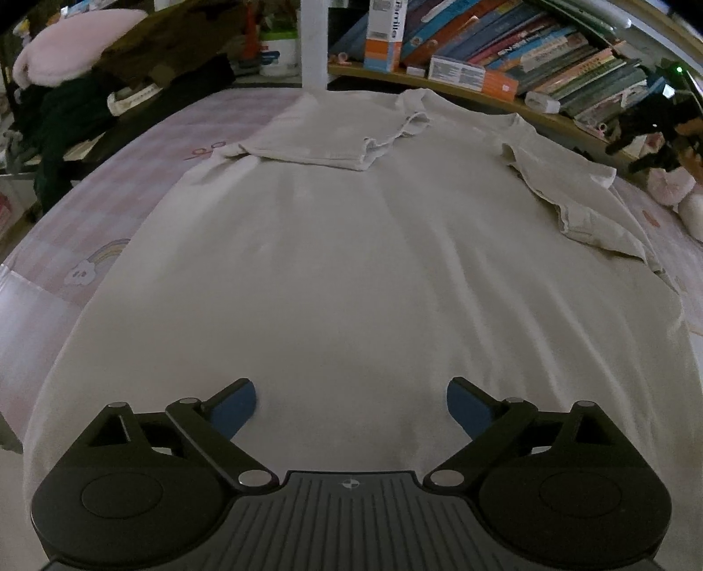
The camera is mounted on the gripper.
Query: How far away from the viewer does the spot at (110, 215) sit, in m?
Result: 0.253 metres.
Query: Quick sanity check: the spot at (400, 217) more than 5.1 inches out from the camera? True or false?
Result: True.
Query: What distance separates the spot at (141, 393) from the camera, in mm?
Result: 149 millimetres.
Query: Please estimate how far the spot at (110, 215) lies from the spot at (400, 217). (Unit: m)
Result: 0.276 metres.
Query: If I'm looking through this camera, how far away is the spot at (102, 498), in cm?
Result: 4.2 centimetres.
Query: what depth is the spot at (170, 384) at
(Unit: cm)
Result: 15.5 centimetres.
